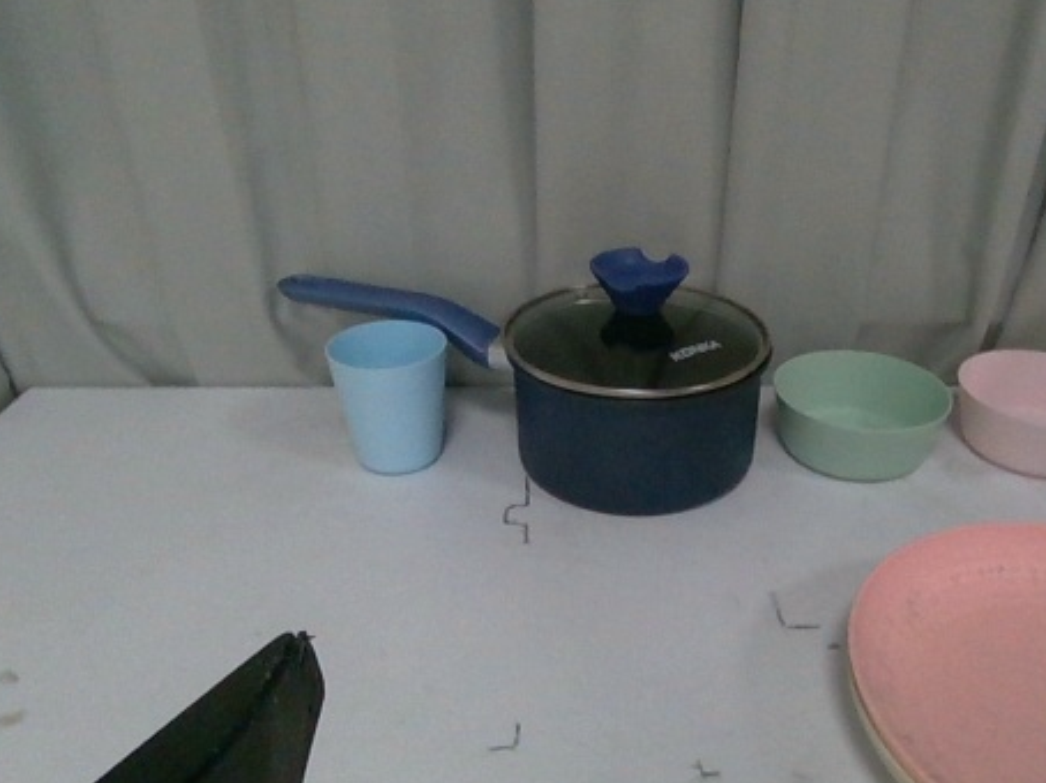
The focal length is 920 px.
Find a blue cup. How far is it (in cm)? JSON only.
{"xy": [385, 360], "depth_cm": 61.4}
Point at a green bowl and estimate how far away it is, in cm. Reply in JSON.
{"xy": [881, 394], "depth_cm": 66.2}
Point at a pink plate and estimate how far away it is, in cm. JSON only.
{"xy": [973, 618], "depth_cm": 46.9}
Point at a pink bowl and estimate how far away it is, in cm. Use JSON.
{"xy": [1035, 436], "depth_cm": 59.4}
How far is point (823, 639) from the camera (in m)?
0.476
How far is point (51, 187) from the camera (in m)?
0.604
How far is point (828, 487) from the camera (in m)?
0.600
